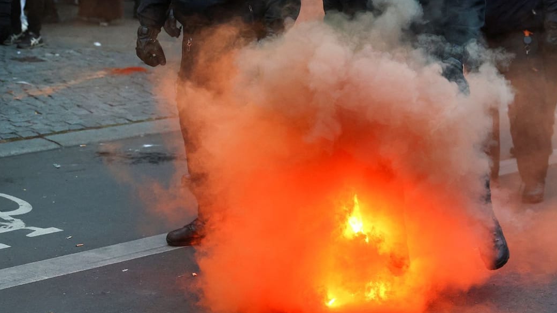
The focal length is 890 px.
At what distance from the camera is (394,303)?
382cm

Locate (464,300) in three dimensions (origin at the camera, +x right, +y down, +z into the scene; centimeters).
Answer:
(82, 64, 394)

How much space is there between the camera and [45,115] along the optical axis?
25.1ft

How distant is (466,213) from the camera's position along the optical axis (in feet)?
12.8

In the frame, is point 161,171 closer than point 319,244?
No

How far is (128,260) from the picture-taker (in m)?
4.56

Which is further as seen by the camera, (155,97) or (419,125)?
(155,97)

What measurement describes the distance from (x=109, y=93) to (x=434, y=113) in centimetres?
531

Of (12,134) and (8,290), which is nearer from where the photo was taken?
(8,290)

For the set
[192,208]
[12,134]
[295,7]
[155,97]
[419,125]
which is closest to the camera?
[419,125]

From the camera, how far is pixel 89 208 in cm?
544

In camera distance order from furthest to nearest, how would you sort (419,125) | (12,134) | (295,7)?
1. (12,134)
2. (295,7)
3. (419,125)

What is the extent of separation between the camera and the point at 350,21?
153 inches

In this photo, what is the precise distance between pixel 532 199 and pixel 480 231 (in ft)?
5.54

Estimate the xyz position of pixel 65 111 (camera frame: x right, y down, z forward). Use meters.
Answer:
(-1.85, -0.39, 7.78)

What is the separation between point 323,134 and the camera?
3.61 metres

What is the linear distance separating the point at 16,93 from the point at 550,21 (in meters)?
4.97

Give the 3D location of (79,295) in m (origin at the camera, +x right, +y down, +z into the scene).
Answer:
(-0.91, 0.63, 4.11)

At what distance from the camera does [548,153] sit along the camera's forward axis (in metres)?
5.51

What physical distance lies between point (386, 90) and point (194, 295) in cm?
131

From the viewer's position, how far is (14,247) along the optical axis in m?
4.76

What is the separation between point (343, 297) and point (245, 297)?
41 centimetres

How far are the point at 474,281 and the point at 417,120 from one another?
95cm
